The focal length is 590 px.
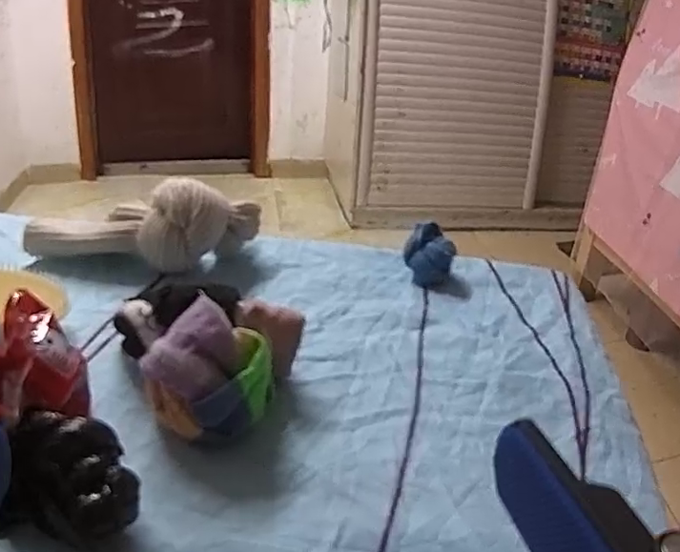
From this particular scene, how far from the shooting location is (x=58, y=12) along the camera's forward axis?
7.211 ft

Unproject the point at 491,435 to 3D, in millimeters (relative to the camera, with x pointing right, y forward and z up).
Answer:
(71, 258, -72)

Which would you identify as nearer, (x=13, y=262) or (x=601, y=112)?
(x=13, y=262)

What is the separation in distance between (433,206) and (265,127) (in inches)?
34.67

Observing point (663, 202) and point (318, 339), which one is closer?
point (318, 339)

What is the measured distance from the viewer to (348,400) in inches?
10.72

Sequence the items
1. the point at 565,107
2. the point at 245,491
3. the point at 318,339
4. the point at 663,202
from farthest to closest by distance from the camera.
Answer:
1. the point at 565,107
2. the point at 663,202
3. the point at 318,339
4. the point at 245,491

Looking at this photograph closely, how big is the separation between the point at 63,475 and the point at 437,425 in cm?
16.2

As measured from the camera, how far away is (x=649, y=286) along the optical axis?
1475 millimetres

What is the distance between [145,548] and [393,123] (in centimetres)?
203.6

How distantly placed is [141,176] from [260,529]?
2637 millimetres

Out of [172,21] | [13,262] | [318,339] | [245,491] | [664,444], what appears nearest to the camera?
[245,491]

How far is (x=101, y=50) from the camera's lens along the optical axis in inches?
93.13

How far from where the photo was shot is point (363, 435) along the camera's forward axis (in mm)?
253

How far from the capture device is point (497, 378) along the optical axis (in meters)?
0.29

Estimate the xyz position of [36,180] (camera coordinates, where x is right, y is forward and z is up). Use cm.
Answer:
(-143.8, 251.8, 46.0)

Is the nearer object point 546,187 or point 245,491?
point 245,491

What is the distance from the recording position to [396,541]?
20.2cm

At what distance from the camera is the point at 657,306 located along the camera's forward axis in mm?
1453

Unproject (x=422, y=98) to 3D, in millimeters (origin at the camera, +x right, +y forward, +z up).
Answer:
(311, 2067, 640)

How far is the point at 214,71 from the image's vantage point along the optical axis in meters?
2.54

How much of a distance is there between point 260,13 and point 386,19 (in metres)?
0.73

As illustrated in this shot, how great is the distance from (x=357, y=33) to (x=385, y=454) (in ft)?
6.40
